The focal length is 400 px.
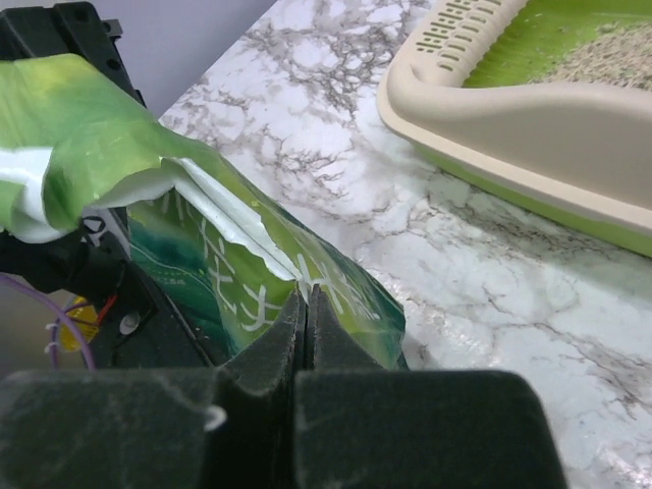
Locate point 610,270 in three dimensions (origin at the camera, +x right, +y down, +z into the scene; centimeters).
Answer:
(21.3, 1.8, 29.9)

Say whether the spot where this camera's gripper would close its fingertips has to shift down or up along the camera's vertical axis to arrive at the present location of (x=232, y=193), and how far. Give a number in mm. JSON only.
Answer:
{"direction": "up", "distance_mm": 41}

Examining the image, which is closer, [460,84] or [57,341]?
[460,84]

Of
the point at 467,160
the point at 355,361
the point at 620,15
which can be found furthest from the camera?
the point at 620,15

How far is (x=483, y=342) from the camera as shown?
31.3 centimetres

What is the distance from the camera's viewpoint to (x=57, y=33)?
0.23 m

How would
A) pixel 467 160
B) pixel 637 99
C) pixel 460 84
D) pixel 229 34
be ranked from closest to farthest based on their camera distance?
pixel 637 99, pixel 467 160, pixel 460 84, pixel 229 34

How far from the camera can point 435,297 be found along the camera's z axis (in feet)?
1.13

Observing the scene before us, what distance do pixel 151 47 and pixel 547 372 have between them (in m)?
0.74

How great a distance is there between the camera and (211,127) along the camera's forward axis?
2.036 feet

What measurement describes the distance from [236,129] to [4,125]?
442 mm

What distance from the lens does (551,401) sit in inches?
10.87

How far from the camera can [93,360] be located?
47.6cm

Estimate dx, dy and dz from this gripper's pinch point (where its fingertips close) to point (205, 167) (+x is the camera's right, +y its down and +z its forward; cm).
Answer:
(-4.2, -5.1, 0.8)

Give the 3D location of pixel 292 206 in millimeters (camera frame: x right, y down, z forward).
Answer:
(-42, -47, 467)

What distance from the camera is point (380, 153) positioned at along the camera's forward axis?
0.45 m

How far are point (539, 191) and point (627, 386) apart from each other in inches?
5.61

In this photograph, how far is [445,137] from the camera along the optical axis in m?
0.31

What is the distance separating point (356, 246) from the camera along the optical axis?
0.41 metres

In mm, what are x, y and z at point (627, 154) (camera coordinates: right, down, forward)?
(164, -51, 217)

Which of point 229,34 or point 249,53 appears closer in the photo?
point 249,53

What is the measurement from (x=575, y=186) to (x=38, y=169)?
0.29m

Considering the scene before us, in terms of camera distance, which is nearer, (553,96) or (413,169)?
(553,96)

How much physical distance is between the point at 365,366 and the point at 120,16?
75.1 centimetres

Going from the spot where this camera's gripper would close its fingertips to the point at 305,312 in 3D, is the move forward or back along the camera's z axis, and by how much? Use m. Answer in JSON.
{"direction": "back", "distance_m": 0.028}

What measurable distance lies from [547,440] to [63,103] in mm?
206

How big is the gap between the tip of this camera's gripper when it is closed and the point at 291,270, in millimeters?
14
